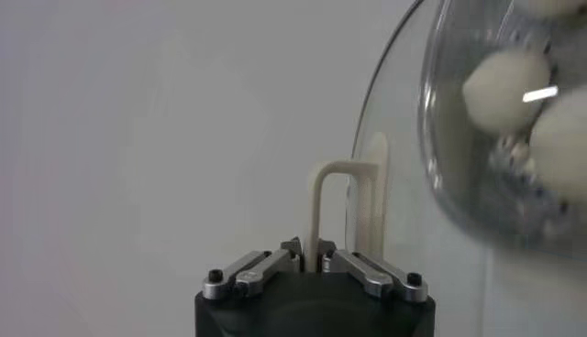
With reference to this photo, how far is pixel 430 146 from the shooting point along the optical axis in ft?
0.983

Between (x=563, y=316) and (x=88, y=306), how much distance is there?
70.0 cm

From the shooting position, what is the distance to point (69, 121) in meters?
0.533

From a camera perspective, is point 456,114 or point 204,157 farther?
point 204,157

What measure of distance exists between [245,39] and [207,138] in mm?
194

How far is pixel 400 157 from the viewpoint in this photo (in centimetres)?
53.3

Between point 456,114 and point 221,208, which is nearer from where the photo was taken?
point 456,114

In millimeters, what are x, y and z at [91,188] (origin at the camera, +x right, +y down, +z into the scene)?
(-357, 32, 525)

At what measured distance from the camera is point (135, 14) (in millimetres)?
539

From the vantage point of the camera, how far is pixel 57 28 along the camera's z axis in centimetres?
54.8

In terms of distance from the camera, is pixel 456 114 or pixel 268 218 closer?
pixel 456 114

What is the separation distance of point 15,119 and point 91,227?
242 mm

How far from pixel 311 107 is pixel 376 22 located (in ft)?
0.659

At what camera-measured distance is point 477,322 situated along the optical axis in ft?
1.646

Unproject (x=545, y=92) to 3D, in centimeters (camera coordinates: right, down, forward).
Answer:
(20.4, -6.3, 24.3)

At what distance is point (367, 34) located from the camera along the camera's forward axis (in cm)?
55.1

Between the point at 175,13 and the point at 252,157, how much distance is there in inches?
11.57

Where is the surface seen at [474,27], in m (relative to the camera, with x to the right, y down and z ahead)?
(0.182, -0.144, 0.303)

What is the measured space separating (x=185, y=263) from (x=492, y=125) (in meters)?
0.486

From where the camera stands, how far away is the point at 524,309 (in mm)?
420

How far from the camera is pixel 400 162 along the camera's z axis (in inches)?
20.94
